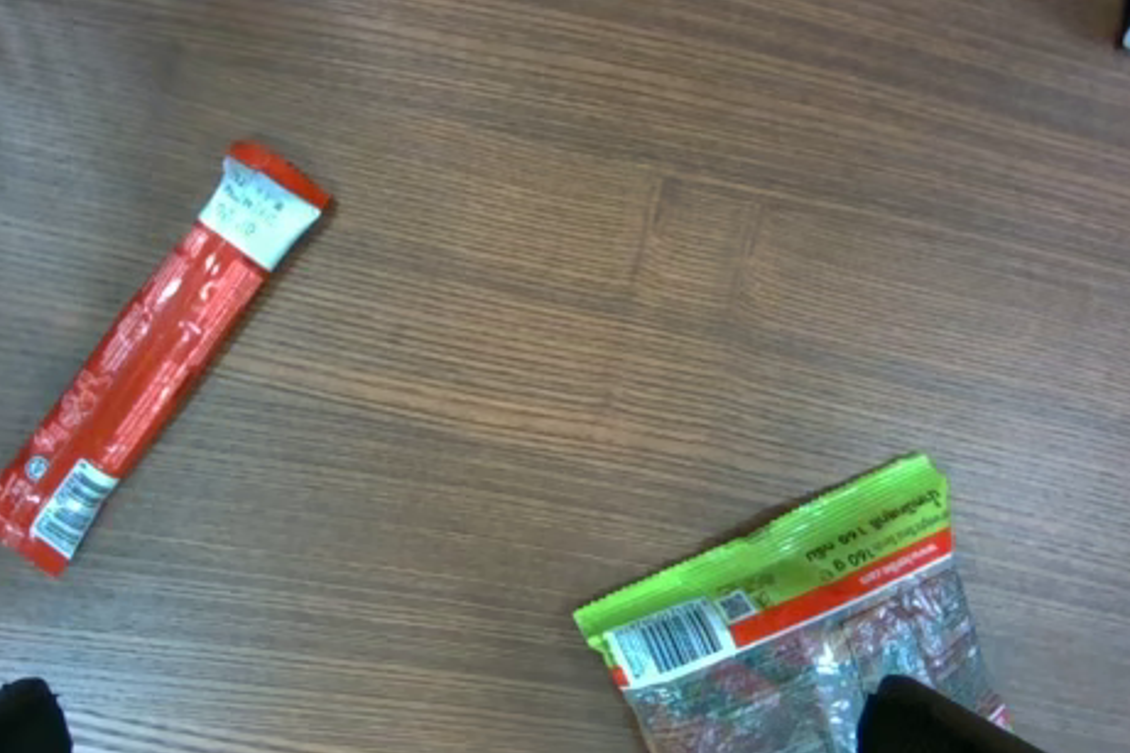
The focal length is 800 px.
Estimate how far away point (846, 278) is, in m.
0.282
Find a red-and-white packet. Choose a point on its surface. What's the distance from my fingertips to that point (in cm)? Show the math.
Where the fingertips would meet: at (459, 722), depth: about 9.5 cm
Red-and-white packet: at (37, 508), depth: about 25.3 cm
Forward = object depth - fingertip depth = 25.3 - 9.5 = 15.8 cm
Right of the fingertips: about -13.6 cm
Down from the fingertips: about -1.2 cm
Total distance = sqrt(forward^2 + right^2 + down^2) = sqrt(15.8^2 + (-13.6)^2 + (-1.2)^2) = 20.9 cm
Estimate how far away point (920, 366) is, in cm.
28.9
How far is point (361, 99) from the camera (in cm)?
25.7
